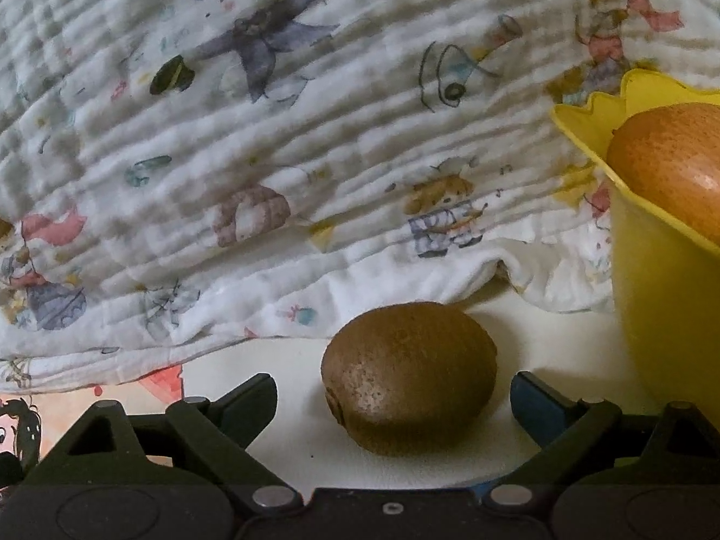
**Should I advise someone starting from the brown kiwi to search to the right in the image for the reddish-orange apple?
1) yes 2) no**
1

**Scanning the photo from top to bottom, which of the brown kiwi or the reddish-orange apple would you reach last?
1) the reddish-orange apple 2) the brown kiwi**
2

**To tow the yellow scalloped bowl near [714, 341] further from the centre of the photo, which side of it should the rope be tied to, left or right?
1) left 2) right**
2

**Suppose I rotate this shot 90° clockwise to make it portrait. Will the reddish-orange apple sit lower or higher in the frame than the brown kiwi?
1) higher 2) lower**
2

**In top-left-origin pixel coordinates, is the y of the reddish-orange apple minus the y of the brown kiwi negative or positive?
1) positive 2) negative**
2

